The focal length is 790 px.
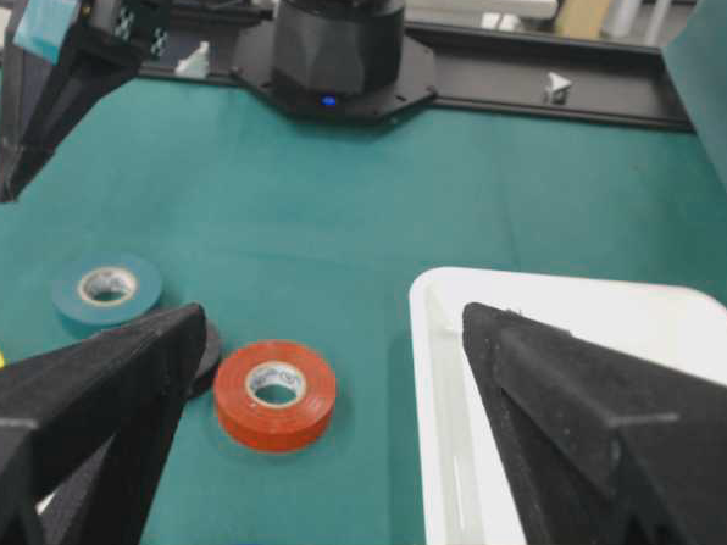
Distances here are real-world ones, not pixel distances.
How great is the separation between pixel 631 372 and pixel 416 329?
38.0cm

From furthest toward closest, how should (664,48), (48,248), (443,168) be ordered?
(664,48) → (443,168) → (48,248)

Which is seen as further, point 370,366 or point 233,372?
point 370,366

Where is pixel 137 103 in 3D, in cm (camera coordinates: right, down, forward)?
(-20.6, -15.4, 71.8)

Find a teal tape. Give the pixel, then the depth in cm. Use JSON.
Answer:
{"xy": [107, 288], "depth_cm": 53.3}

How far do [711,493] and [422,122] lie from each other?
2.278 feet

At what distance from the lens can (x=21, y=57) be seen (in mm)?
407

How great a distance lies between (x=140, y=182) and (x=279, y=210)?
0.114 m

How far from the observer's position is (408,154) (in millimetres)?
708

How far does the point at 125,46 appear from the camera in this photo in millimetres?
444

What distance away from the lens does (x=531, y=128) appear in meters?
0.769

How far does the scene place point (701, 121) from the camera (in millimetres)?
765

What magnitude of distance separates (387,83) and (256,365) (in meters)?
0.367

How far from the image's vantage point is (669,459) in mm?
80

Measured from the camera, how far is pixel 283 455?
1.480ft

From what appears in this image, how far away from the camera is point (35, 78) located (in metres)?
0.409

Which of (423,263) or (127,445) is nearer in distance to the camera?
(127,445)

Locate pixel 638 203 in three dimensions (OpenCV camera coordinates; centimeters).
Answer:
(23.9, -6.0, 69.2)
